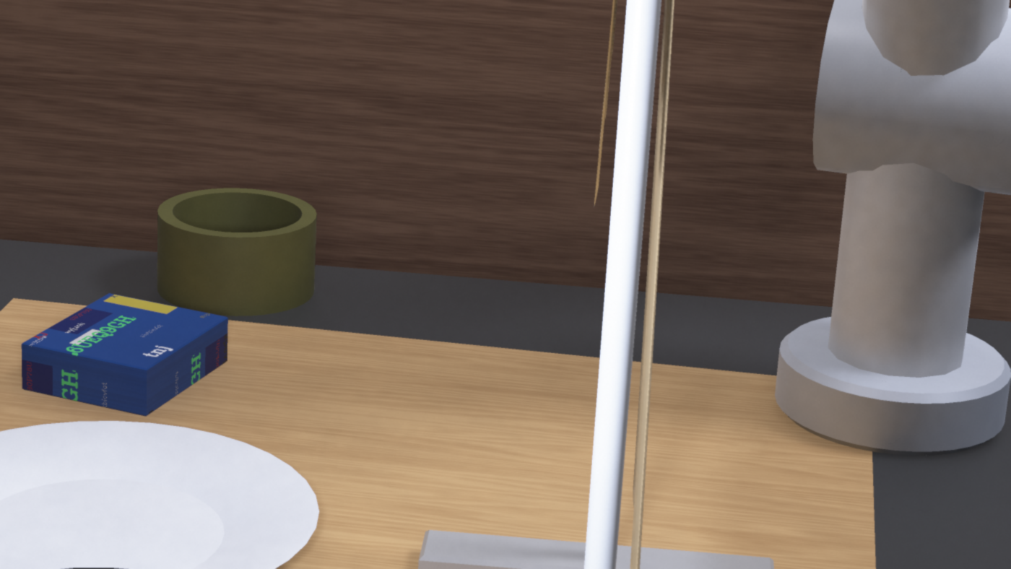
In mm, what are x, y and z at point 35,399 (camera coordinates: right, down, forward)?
(-245, 60, 1234)

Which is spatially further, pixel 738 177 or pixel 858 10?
pixel 738 177

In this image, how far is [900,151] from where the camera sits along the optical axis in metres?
1.195

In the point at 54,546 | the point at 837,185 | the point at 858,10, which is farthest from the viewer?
the point at 837,185

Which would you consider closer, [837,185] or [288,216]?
[288,216]

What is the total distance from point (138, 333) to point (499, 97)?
0.499 metres

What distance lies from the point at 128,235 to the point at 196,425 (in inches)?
21.99

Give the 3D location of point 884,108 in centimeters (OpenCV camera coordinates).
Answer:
(19.0, -8.8, 118.5)

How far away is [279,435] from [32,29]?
1.976 ft

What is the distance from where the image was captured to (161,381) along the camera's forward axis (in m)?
1.229

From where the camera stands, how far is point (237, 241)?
1.352 meters

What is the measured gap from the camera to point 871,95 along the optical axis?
1186 mm

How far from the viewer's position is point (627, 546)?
3.549 feet

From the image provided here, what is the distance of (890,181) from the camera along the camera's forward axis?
120.9 centimetres

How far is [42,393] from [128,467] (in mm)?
119

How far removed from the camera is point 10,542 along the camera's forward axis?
3.504 ft

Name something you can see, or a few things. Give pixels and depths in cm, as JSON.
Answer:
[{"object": "box", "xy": [125, 354], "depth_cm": 122.9}]

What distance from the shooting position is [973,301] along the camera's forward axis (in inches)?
67.39
